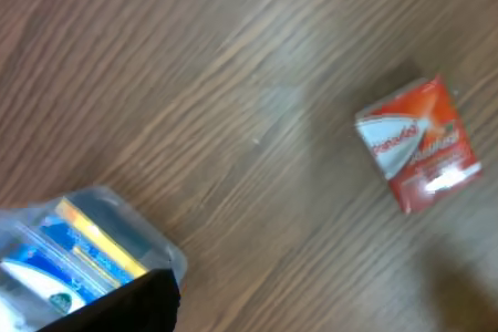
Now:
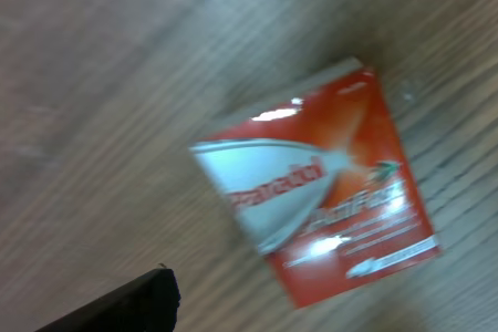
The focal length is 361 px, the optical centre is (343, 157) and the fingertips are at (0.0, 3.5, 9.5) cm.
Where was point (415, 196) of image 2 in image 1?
[466, 140]
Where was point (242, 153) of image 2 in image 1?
[377, 124]
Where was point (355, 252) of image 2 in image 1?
[436, 175]
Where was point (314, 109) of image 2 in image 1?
[410, 99]
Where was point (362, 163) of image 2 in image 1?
[437, 124]
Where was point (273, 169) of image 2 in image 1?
[393, 131]
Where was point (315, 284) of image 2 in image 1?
[416, 196]
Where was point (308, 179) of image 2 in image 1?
[410, 135]
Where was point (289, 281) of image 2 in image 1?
[402, 195]
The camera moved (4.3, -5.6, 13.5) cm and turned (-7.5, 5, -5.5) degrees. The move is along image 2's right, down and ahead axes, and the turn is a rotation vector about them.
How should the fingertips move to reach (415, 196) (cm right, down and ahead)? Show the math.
In image 1: (466, 140)
Lens distortion: small
With the camera's turn undone = (466, 140) rotated by (7.5, -5, 5.5) degrees = (436, 103)
Parallax in y = 103 - 196 = -93 px
Pixels from centre = 103 - 157 = -54 px
Depth = (focal length * move down - pixels from centre * move ahead) / parallax = (361 * (-5.6) - (-54) * 13.5) / (-93) = (-2021.6 - (-729)) / (-93) = -1292.6 / (-93) = 13.9 cm
Right of the camera = (x - centre x) * depth / focal length = (415 - 343) * 13.9 / 361 = 2.8 cm
Down from the camera = (y - centre y) * depth / focal length = (196 - 157) * 13.9 / 361 = 1.5 cm
Offset = (right, down, depth) - fingertips = (2.8, 1.5, 13.9) - (0.0, 3.5, 9.5) = (2.8, -2.0, 4.4) cm
Between the fingers? no
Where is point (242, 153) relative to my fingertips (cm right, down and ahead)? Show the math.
In image 1: (377, 124)
Lens distortion: small
With the camera's turn undone = (377, 124) rotated by (7.5, -5, 5.5) degrees = (351, 78)
Parallax in x = 351 - 242 = 109 px
Pixels from centre = 351 - 343 = 8 px
Depth = (focal length * move right - pixels from centre * move ahead) / parallax = (361 * 4.3 - 8 * 13.5) / 109 = (1552.3 - 108) / 109 = 1444.3 / 109 = 13.3 cm
Right of the camera = (x - centre x) * depth / focal length = (242 - 343) * 13.3 / 361 = -3.7 cm
Down from the camera = (y - centre y) * depth / focal length = (153 - 157) * 13.3 / 361 = -0.1 cm
Offset = (right, down, depth) - fingertips = (-3.7, -0.1, 13.3) - (0.0, 3.5, 9.5) = (-3.7, -3.6, 3.8) cm
Between the fingers? no
